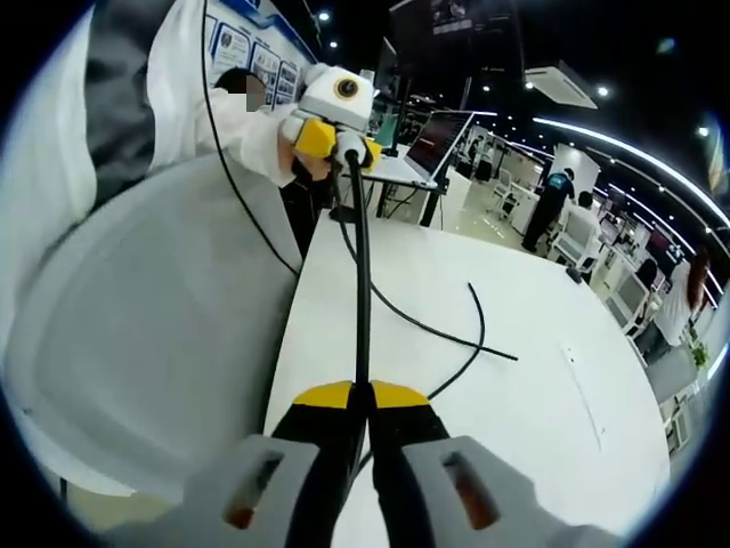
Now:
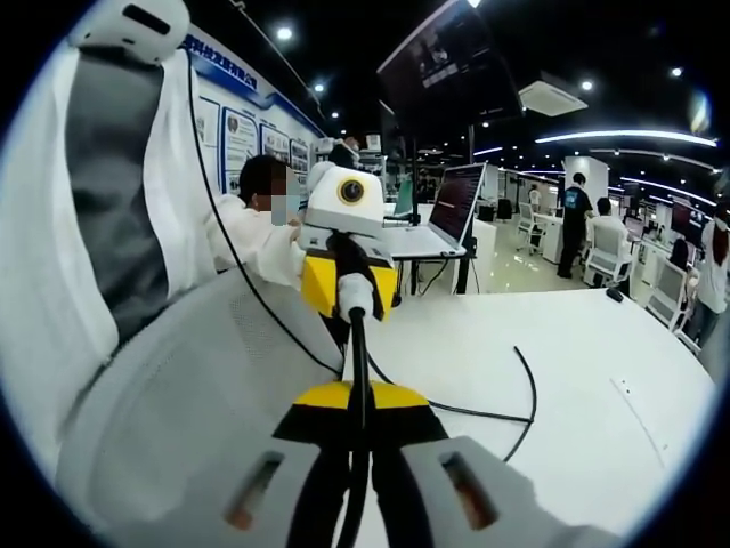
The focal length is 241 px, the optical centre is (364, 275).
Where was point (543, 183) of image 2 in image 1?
[529, 159]
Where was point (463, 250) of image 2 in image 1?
[434, 184]
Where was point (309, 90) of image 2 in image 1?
[313, 17]
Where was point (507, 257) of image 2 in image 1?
[475, 216]
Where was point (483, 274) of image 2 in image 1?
[448, 223]
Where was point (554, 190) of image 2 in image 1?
[539, 169]
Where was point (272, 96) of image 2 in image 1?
[272, 17]
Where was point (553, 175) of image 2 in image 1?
[542, 155]
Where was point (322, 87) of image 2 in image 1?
[327, 15]
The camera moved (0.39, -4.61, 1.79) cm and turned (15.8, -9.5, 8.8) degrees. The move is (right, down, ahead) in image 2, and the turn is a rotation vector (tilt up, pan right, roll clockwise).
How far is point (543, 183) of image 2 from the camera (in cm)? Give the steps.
In image 1: (529, 159)
Lens distortion: too large to triangulate
Estimated depth ≈ 399.8 cm
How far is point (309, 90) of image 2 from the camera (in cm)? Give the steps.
In image 1: (313, 17)
Lens distortion: too large to triangulate
Estimated depth ≈ 261.9 cm
